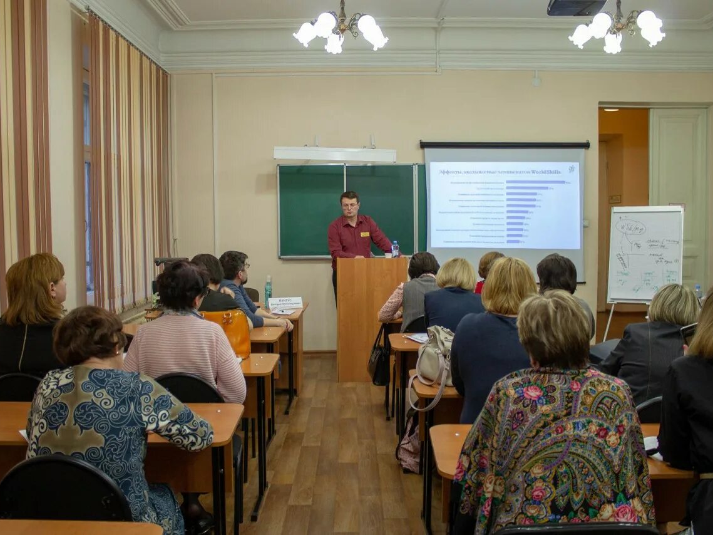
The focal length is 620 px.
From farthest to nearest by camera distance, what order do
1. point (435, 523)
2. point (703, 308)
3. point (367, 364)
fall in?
point (367, 364) → point (435, 523) → point (703, 308)

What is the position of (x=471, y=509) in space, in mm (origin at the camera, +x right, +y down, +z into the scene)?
(317, 665, 1718)

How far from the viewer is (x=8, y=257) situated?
11.8ft

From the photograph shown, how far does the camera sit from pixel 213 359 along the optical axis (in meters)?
2.63

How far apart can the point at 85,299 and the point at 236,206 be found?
99.0 inches

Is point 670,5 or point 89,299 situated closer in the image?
point 89,299

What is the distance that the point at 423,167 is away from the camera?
6.81 m

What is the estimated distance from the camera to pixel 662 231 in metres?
6.39

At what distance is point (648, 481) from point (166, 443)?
4.98 ft

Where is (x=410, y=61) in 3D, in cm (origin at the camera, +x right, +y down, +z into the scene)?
(59, -223, 677)

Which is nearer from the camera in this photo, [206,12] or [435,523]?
[435,523]

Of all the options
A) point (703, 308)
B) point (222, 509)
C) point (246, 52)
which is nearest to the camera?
point (703, 308)

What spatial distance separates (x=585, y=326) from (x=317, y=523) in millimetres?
1877

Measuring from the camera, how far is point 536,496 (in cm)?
156

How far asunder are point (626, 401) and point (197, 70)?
6244mm

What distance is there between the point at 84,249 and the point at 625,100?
576 centimetres

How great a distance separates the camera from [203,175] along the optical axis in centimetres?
686

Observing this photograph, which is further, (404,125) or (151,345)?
(404,125)

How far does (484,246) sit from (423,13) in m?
2.53

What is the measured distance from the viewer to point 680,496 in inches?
86.3

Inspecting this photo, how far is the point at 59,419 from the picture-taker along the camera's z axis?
5.52ft

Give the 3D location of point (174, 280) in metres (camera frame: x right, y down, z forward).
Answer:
(-0.76, 0.05, 2.59)

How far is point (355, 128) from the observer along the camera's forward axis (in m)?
6.81
